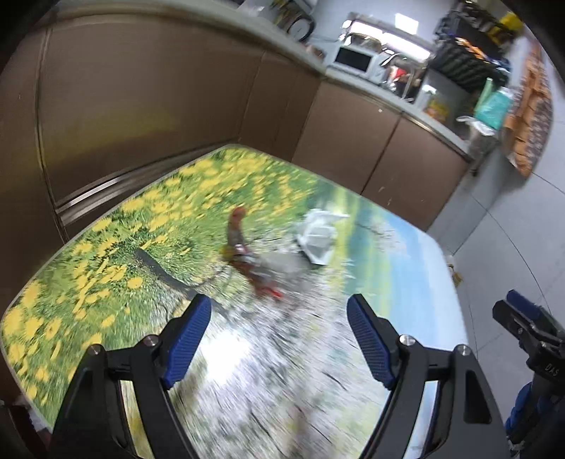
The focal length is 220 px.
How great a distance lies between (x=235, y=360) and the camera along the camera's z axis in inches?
6.10

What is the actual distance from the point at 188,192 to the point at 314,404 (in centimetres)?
31.1

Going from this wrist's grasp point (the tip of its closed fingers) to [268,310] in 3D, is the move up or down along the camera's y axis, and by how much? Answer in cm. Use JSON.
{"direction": "down", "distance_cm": 3.6}

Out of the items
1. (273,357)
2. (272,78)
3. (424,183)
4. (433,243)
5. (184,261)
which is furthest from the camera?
(424,183)

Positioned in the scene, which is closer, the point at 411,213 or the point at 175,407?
the point at 175,407

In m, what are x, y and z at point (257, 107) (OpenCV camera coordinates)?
(-0.071, -0.431, 0.626)

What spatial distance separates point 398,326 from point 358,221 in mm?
211

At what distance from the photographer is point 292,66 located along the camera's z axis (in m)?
0.620

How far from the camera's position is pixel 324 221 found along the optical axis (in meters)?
0.285

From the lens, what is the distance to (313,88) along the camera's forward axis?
89.4 cm

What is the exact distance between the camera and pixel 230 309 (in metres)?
0.190

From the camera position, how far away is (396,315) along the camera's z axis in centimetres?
24.0

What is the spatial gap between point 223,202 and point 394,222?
1.197ft

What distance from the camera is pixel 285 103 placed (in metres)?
0.761

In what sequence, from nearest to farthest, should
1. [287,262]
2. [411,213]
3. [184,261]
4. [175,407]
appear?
[175,407] → [184,261] → [287,262] → [411,213]

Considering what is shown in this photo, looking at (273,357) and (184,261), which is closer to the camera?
(273,357)

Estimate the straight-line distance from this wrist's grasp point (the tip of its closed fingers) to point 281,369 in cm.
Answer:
8.2

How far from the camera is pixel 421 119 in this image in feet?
2.553

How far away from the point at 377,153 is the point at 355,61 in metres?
0.859

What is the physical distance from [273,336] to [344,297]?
0.340 feet

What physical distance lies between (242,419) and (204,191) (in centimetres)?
29.9

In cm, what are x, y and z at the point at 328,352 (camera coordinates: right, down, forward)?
(4.7, 11.0, 18.3)

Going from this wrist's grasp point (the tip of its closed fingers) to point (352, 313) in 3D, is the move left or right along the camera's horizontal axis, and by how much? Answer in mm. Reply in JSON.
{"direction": "right", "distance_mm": 40}

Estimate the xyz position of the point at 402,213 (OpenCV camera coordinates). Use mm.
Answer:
(692, -139, 1079)

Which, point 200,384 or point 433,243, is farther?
point 433,243

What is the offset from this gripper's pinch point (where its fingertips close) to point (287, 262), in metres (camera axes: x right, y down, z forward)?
(0.010, -0.005, 0.126)

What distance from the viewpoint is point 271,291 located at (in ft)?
0.721
